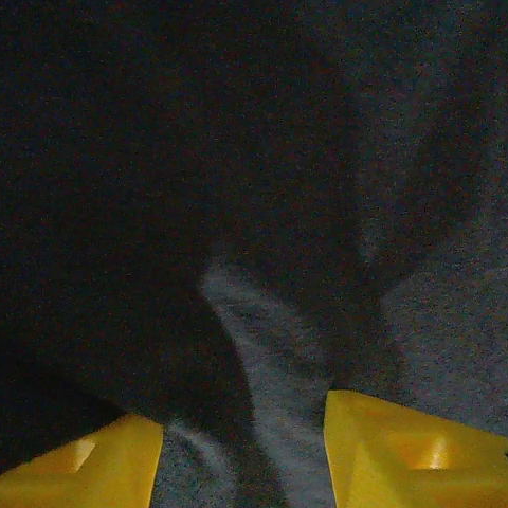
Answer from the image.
> Check the distance from my fingertips to the cloth located at x=265, y=349. Roughly is fine.
16 millimeters
